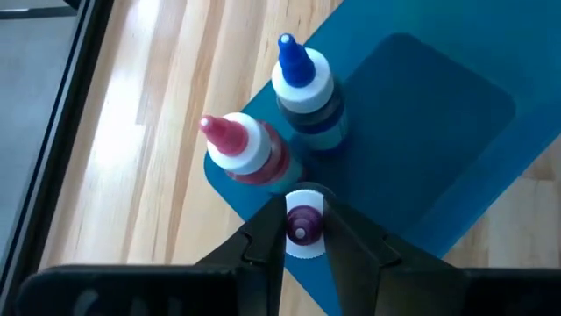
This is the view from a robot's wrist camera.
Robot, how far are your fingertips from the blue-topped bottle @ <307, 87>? approx. 5.3 cm
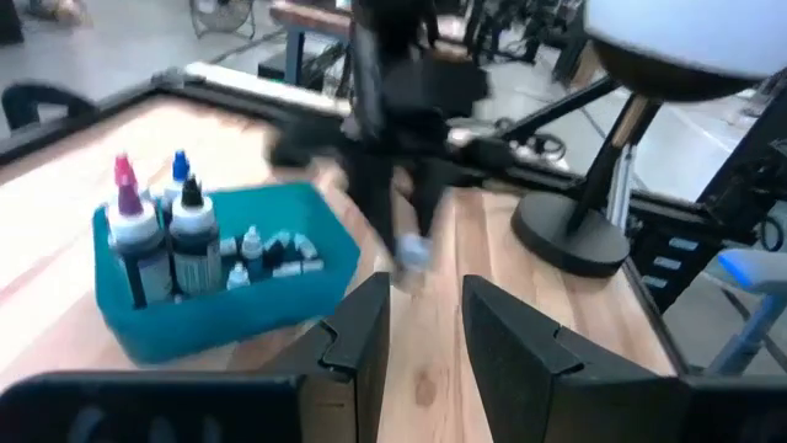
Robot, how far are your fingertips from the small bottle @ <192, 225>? approx. 23.3 cm
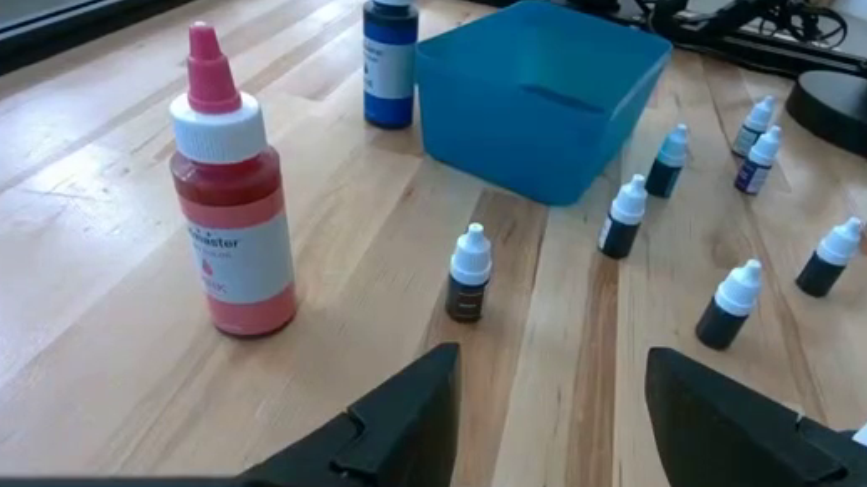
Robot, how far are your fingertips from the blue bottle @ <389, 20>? approx. 29.4 cm
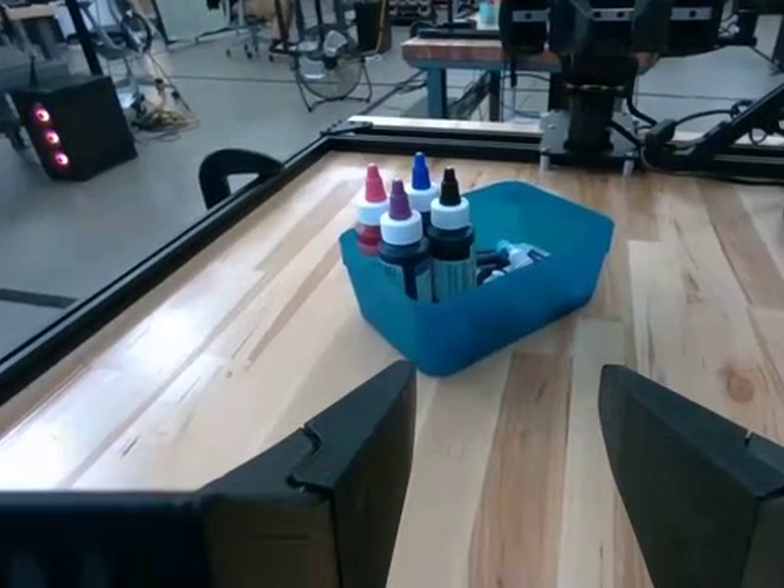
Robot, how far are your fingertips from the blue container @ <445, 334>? approx. 22.8 cm
